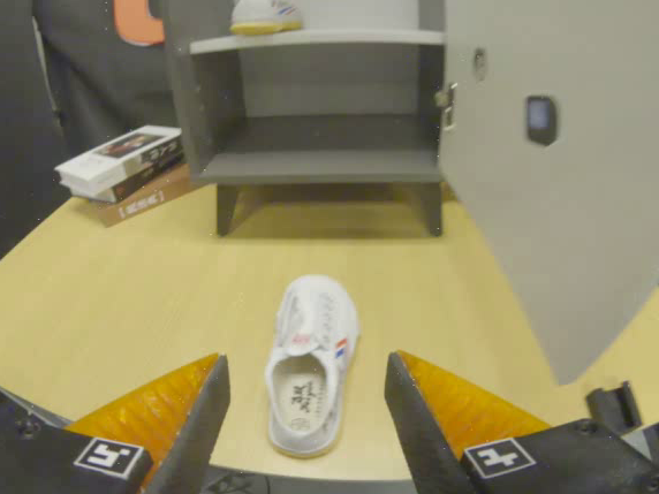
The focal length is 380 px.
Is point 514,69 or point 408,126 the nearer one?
point 514,69

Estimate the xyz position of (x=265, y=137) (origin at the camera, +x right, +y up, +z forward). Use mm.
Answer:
(-104, 207, 593)

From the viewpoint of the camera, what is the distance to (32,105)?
0.741m

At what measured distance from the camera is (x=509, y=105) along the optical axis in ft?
0.877

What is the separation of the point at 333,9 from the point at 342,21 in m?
0.031

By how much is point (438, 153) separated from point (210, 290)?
389 mm

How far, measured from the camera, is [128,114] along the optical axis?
0.841 metres

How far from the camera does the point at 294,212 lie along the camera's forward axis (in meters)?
0.634

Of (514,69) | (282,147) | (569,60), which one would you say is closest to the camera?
(569,60)

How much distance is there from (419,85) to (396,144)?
19.0 centimetres

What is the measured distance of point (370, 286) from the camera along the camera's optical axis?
1.583 feet

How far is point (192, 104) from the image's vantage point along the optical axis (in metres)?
0.437

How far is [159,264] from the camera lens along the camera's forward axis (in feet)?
1.730

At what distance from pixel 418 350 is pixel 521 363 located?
11.6 cm

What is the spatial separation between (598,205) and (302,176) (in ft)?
1.212

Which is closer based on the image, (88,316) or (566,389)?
(566,389)

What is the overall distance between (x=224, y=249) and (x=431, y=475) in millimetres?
515

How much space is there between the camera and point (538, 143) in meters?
0.235

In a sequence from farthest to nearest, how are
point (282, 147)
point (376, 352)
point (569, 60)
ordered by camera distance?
point (282, 147)
point (376, 352)
point (569, 60)

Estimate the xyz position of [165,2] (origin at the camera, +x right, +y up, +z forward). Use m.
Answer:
(-0.189, 0.328, 0.324)

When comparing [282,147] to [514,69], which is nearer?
[514,69]

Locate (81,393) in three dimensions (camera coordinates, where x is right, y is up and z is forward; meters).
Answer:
(-0.264, -0.189, 0.317)

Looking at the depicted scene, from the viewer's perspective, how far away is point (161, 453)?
0.079 meters
